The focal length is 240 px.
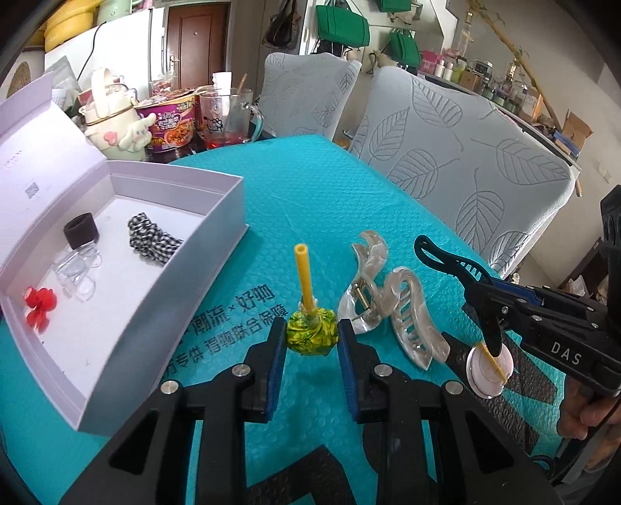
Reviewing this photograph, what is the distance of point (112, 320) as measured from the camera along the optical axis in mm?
141

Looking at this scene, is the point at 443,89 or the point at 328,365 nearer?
the point at 328,365

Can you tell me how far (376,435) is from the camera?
0.121 m

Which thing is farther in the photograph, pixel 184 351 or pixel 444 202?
pixel 444 202

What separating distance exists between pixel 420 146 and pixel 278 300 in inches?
15.43

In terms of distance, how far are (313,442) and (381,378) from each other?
0.085 meters

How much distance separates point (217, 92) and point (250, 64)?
2.962 meters

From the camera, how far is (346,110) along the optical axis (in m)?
1.746

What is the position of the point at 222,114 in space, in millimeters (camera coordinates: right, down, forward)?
(-129, -222, 288)

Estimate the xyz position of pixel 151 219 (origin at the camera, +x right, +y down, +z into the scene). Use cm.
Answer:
(-17.3, -4.8, 21.8)

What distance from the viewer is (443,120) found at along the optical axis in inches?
13.45

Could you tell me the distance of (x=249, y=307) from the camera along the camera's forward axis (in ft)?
0.572

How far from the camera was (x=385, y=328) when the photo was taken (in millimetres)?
176

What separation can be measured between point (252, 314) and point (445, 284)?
0.611 feet

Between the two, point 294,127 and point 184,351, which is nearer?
point 184,351

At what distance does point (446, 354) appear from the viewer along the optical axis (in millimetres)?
134

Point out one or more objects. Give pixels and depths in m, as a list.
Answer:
- foil-wrapped lollipop [311,330]: 0.105 m

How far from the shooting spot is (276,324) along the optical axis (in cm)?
10.8
